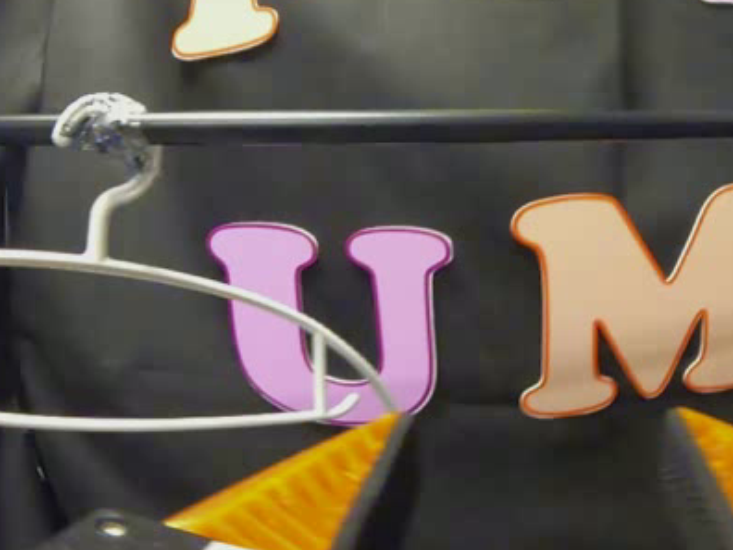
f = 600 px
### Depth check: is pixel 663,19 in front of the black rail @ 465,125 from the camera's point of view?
no

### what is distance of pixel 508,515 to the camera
66.1 cm

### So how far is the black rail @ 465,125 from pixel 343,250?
32.2 cm

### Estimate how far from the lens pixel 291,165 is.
62.7 cm

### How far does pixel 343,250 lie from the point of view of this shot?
63.1 cm

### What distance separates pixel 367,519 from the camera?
11.5 cm

